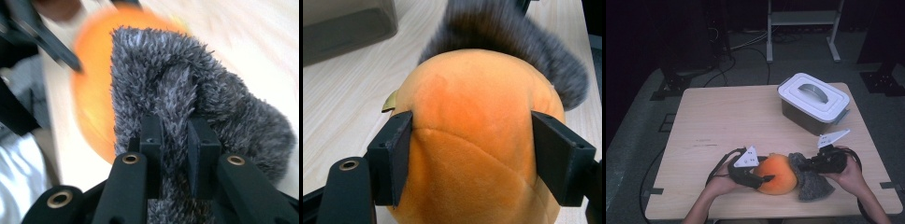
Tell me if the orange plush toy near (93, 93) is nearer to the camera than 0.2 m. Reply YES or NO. YES.
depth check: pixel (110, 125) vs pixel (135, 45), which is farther Pixel (110, 125).
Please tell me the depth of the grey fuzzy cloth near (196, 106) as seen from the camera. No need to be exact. 0.10 m.
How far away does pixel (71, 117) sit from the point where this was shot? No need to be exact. 0.25 m.
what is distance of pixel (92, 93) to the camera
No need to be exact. 0.15 m.
